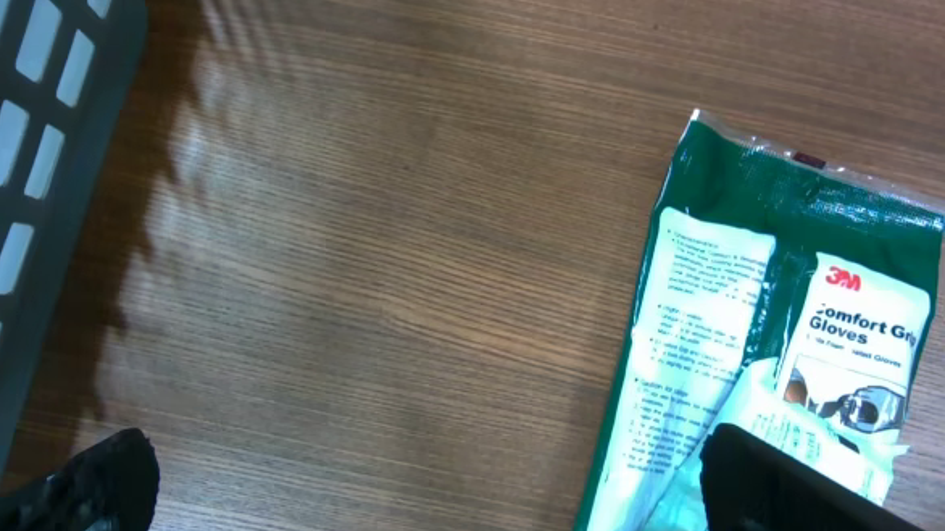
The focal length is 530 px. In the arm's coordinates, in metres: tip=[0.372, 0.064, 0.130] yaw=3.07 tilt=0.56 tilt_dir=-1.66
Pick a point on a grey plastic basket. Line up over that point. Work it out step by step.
Grey plastic basket: pixel (29, 44)
Going straight down, the gripper lands at: (422, 379)
Gap right in the picture ≈ -0.127 m
Gap up in the picture ≈ 0.112 m
Picture right, in the arm's axes = (cos(yaw), sin(yaw)) = (cos(3.07), sin(3.07)) = (-0.997, 0.072)
Picture up, in the arm's axes = (-sin(yaw), cos(yaw)) = (-0.072, -0.997)
Move = gap right × picture right + gap up × picture up = -0.127 × (-0.997, 0.072) + 0.112 × (-0.072, -0.997) = (0.119, -0.121) m
Goal = tip + move = (0.372, 0.064) + (0.119, -0.121) = (0.491, -0.057) m
Distance to move = √(0.119² + (-0.121)²) = 0.170 m
Lined up before moving (within 0.02 m)? 0.170 ≥ 0.02, so no
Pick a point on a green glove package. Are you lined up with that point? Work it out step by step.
Green glove package: pixel (789, 281)
Going straight down, the gripper lands at: (422, 379)
Gap right in the picture ≈ 0.164 m
Gap up in the picture ≈ 0.046 m
Picture right, in the arm's axes = (cos(yaw), sin(yaw)) = (cos(3.07), sin(3.07)) = (-0.997, 0.072)
Picture up, in the arm's axes = (-sin(yaw), cos(yaw)) = (-0.072, -0.997)
Move = gap right × picture right + gap up × picture up = 0.164 × (-0.997, 0.072) + 0.046 × (-0.072, -0.997) = (-0.167, -0.034) m
Goal = tip + move = (0.372, 0.064) + (-0.167, -0.034) = (0.205, 0.030) m
Distance to move = √((-0.167)² + (-0.034)²) = 0.170 m
Lined up (within 0.02 m)? 0.170 ≥ 0.02, so no
